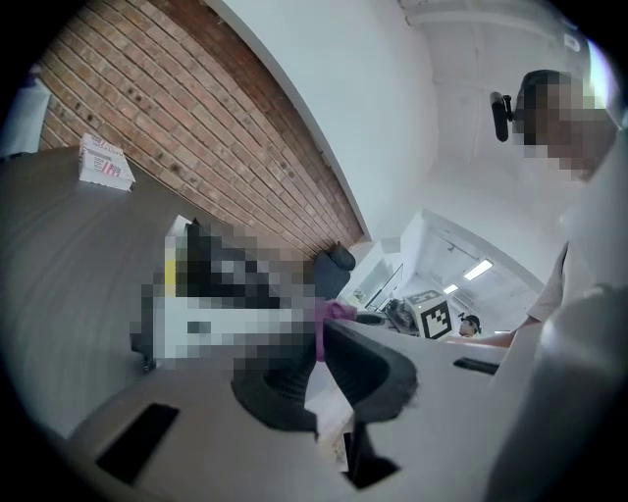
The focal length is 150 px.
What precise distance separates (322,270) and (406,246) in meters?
1.225

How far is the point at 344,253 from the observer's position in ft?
4.384

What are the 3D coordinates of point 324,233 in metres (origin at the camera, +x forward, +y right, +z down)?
(1.233, 0.070, -0.116)

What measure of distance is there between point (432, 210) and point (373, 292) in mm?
1480

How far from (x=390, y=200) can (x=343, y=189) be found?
59.6 cm

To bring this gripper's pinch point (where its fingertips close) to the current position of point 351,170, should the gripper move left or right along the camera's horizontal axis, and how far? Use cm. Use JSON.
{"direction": "right", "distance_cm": 21.8}

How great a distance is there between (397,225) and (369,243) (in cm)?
37.3

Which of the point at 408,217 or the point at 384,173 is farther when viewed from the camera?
the point at 408,217

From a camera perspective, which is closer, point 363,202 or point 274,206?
point 274,206

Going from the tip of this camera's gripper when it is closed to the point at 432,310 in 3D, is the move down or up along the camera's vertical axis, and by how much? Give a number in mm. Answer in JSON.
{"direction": "down", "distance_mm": 36}

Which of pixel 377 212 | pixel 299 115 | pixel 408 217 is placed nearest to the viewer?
pixel 299 115

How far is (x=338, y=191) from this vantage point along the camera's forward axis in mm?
1079

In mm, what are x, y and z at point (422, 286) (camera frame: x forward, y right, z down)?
(4679, 3905, 1442)

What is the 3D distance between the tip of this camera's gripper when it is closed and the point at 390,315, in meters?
0.193

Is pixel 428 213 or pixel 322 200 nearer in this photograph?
pixel 322 200

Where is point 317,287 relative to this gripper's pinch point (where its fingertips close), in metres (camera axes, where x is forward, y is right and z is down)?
(1.123, 0.005, 0.288)

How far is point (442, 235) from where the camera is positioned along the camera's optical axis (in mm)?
2702

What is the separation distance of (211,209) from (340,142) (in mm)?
758

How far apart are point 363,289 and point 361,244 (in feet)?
2.485

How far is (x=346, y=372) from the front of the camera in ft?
0.256

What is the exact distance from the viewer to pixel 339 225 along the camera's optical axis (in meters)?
1.301

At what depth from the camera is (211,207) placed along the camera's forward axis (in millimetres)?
631

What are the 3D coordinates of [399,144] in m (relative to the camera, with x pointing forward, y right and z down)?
(1.000, 0.704, -0.867)

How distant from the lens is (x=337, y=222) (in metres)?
1.251

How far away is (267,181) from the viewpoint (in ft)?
2.435

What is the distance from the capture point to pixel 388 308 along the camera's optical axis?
0.254 meters

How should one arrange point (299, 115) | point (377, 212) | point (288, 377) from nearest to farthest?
point (288, 377) → point (299, 115) → point (377, 212)
